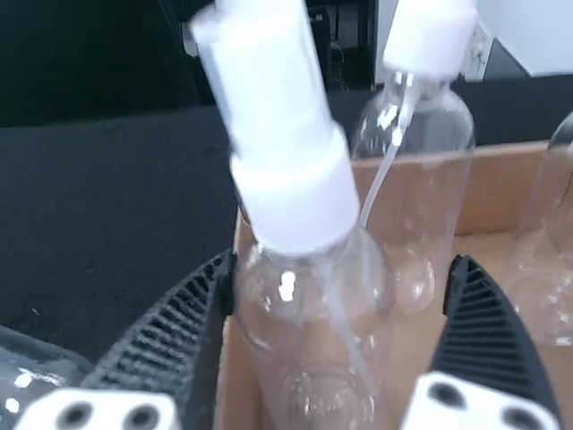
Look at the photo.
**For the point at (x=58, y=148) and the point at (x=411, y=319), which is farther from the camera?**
point at (x=58, y=148)

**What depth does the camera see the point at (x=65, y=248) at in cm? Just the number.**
24.4

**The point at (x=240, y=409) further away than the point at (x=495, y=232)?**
Nope.

